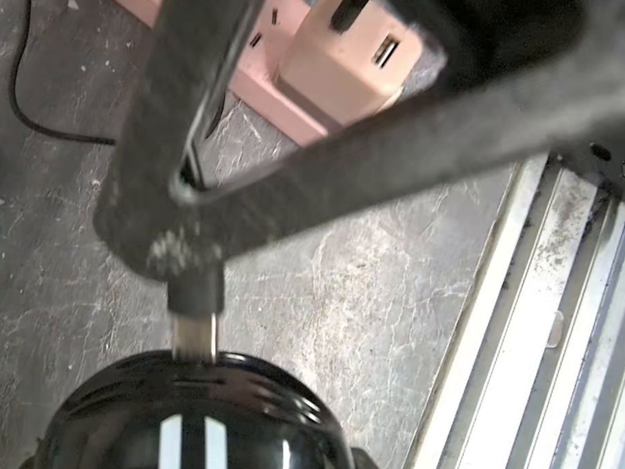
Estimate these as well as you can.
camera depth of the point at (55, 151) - 19 cm
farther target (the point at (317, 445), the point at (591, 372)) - The point at (591, 372)
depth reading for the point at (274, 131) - 23 cm
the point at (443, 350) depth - 24 cm
